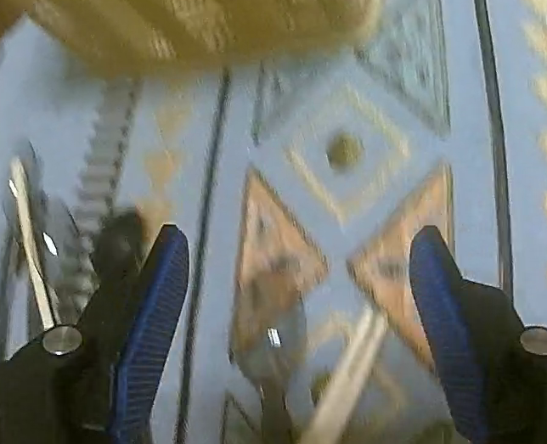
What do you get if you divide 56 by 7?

Dividing 56 by 7 gives 8.

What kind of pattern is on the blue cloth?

Geometric shapes, such as triangles and diamonds

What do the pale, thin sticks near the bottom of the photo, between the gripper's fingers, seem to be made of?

They seem to be made of wood.

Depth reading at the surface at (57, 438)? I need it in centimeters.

Roughly 6.5 centimetres.

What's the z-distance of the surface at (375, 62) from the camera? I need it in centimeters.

Roughly 22.8 centimetres.

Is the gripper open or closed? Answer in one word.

Open

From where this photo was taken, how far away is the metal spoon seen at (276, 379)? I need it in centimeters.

Roughly 20.5 centimetres.

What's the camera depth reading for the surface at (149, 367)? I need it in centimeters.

Roughly 9.5 centimetres.

